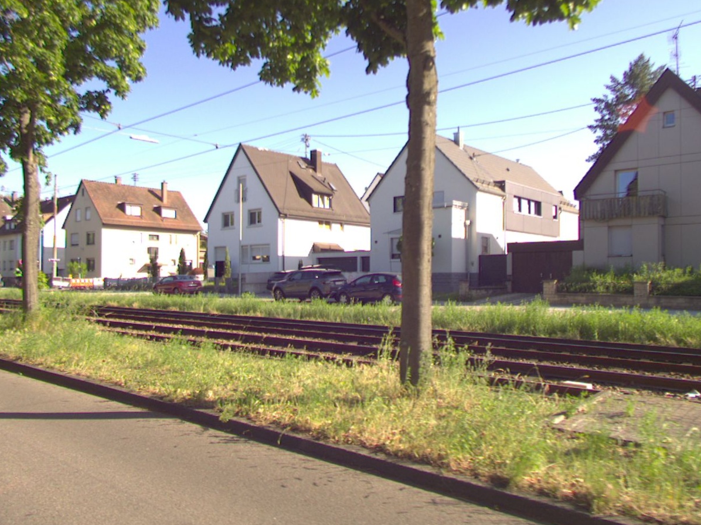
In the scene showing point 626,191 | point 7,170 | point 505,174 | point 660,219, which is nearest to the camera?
point 7,170

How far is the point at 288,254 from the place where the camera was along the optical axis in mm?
45220

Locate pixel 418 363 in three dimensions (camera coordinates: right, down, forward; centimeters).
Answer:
(118, 170, 1012)

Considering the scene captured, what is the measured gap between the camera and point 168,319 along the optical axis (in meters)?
21.8

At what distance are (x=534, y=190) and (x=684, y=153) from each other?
16765mm

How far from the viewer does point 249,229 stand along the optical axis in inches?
1851

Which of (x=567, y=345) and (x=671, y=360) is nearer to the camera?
(x=671, y=360)

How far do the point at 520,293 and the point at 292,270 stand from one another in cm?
2004

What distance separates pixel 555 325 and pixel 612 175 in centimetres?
1801

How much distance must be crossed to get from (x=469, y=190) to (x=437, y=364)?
995 inches

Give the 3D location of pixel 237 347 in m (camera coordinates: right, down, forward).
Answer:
(-2.54, 1.86, 13.08)

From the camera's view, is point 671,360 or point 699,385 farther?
point 671,360

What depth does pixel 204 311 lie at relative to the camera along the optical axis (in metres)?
21.8

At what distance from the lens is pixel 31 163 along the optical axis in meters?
12.5

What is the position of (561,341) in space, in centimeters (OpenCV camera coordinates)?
(456, 166, 1268)

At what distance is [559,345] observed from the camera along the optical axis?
40.7ft

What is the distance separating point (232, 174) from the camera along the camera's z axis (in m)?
48.4

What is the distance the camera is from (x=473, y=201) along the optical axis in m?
33.7

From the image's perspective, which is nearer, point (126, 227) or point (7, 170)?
point (7, 170)

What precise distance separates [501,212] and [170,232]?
4465 cm

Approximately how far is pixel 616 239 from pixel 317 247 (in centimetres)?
2527

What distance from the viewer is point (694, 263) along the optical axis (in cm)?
2629

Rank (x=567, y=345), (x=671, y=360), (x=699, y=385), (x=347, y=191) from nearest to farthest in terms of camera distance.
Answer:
(x=699, y=385)
(x=671, y=360)
(x=567, y=345)
(x=347, y=191)
